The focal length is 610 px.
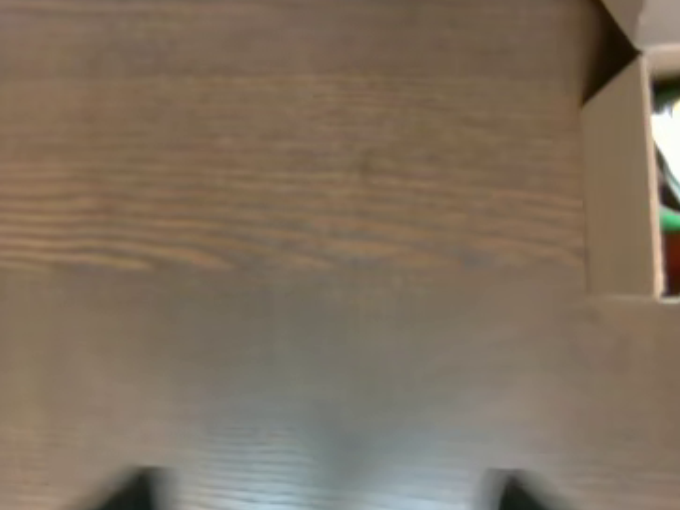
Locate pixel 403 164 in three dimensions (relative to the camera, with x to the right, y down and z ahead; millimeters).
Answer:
(46, -66, 448)

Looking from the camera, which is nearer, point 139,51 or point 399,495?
point 399,495

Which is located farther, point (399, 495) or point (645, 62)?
point (399, 495)

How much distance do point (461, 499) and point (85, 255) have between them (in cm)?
33.0

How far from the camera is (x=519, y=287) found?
1.439 ft

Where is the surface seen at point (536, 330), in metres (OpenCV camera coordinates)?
(0.140, 0.054, 0.436)

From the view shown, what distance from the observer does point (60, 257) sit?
1.489 feet

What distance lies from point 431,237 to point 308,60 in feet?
0.522

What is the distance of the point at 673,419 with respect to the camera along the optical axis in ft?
1.403

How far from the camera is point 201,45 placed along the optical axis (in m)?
0.462

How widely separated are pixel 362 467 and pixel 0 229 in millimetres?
327

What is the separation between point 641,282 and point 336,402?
0.215 meters

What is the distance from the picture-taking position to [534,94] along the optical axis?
1.471ft

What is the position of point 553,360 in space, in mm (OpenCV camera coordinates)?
(152, 76, 434)

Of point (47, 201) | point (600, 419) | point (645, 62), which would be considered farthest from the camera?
point (47, 201)

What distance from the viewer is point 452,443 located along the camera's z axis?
1.418ft

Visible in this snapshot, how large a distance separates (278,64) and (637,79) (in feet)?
0.800

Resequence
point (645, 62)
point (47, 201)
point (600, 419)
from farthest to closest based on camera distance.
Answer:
point (47, 201) > point (600, 419) > point (645, 62)

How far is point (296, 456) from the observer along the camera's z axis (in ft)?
1.430

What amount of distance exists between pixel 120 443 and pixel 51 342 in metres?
0.093

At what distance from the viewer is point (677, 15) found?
36.2cm

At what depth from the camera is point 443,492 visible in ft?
1.410

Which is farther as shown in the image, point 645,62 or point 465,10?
point 465,10
